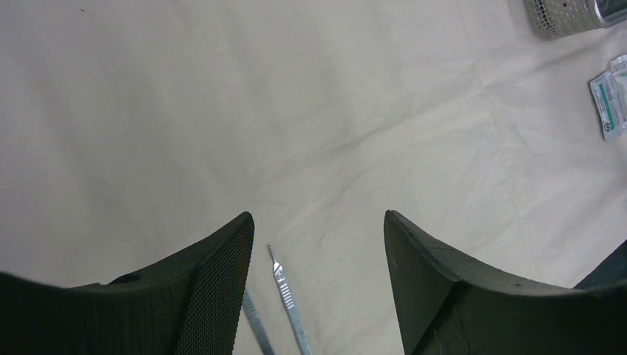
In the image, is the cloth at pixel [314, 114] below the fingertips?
no

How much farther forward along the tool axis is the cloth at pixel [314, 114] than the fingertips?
approx. 0.148 metres

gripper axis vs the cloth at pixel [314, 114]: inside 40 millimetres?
no

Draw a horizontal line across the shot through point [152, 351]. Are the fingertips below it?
no

